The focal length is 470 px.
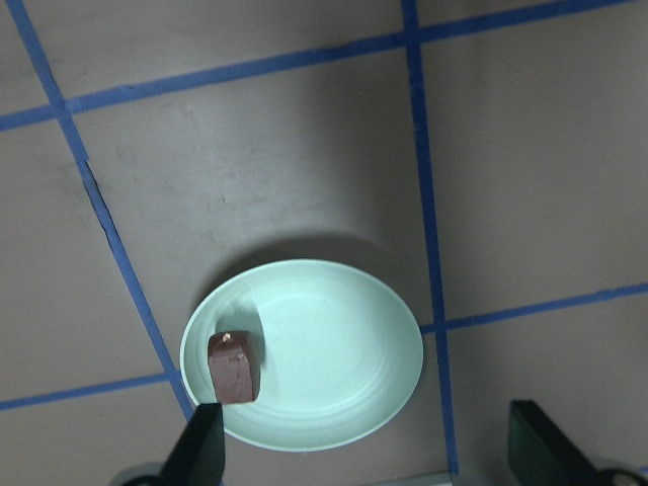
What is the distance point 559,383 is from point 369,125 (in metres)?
0.310

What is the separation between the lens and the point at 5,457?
45.3 cm

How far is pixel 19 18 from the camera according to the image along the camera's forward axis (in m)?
0.300

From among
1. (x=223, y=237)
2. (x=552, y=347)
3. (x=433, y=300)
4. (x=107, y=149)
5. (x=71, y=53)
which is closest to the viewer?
(x=71, y=53)

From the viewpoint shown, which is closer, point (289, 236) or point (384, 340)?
point (289, 236)

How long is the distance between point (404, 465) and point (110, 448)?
0.292 m

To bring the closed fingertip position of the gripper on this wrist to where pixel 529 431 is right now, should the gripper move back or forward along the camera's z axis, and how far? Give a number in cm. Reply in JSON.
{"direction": "back", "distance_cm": 2.9}

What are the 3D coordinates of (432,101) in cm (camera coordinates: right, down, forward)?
(7.4, -10.0, 33.3)

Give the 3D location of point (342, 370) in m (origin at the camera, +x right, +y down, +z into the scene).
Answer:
(0.013, 0.115, 0.422)

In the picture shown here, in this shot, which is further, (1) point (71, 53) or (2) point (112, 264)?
(2) point (112, 264)

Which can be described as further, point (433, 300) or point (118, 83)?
point (433, 300)

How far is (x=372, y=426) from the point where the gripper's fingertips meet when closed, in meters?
0.291

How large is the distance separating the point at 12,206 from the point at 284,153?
0.208 m

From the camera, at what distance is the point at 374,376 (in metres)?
0.424

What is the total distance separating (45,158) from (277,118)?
0.171 metres

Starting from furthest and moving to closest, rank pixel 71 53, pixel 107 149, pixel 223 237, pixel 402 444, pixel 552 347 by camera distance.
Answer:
pixel 402 444 → pixel 552 347 → pixel 223 237 → pixel 107 149 → pixel 71 53

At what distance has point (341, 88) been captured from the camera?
327 millimetres

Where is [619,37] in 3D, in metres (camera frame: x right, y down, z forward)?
(0.201, -0.141, 0.322)

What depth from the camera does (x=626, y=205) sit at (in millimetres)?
374

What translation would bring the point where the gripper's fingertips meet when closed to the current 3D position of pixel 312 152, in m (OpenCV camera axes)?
(-0.024, -0.124, 0.184)

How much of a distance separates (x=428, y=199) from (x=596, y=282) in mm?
171

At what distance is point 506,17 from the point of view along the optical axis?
1.026 ft

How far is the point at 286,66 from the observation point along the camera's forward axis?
31.9cm

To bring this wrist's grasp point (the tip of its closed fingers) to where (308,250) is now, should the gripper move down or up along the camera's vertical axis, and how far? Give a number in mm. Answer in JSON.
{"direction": "up", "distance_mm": 52}

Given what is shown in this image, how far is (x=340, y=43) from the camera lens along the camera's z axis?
315mm

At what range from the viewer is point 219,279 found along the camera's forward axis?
0.385 meters

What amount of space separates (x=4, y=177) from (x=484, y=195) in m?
0.359
